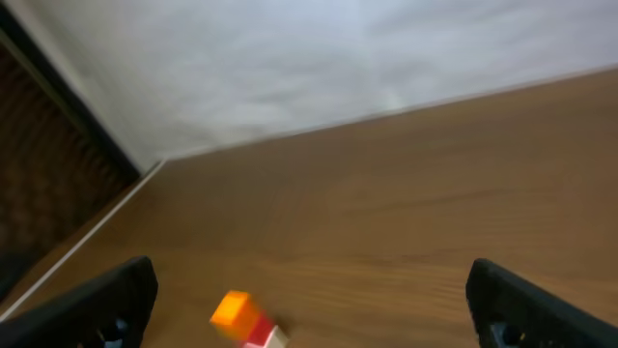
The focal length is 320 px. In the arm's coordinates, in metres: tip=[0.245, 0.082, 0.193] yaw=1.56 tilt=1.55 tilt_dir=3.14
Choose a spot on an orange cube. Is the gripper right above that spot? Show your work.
Orange cube: at (237, 314)
Spot straight below the gripper: below the picture
Gap right in the picture ≈ -0.127 m
Gap up in the picture ≈ 0.110 m
Picture right, in the arm's axes = (cos(yaw), sin(yaw)) = (cos(1.56), sin(1.56)) = (0.011, 1.000)
Picture up, in the arm's axes = (-sin(yaw), cos(yaw)) = (-1.000, 0.011)
Move = gap right × picture right + gap up × picture up = -0.127 × (0.011, 1.000) + 0.110 × (-1.000, 0.011) = (-0.111, -0.126) m
Target = tip + move = (0.245, 0.082) + (-0.111, -0.126) = (0.134, -0.044) m
Distance to move = √((-0.111)² + (-0.126)²) = 0.168 m
Lined up (within 0.02 m)? 0.168 ≥ 0.02, so no
